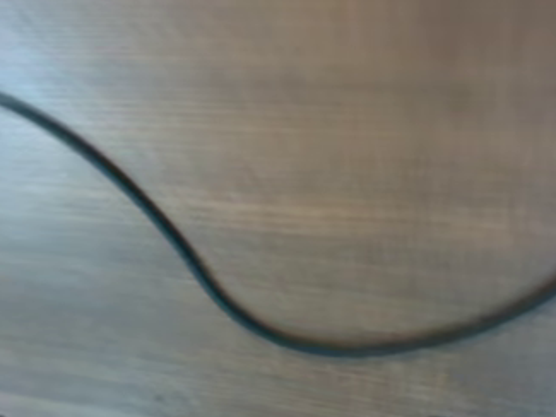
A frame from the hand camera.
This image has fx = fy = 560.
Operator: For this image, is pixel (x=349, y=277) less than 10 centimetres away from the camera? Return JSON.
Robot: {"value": false}
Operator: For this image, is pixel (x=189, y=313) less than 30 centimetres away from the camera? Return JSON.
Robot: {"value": true}
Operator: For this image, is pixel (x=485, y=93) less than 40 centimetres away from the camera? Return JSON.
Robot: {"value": true}
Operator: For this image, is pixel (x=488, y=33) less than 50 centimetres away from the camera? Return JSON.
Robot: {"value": true}
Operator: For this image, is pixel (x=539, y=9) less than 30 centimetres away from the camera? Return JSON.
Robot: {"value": true}
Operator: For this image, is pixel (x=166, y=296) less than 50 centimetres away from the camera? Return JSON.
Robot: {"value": true}
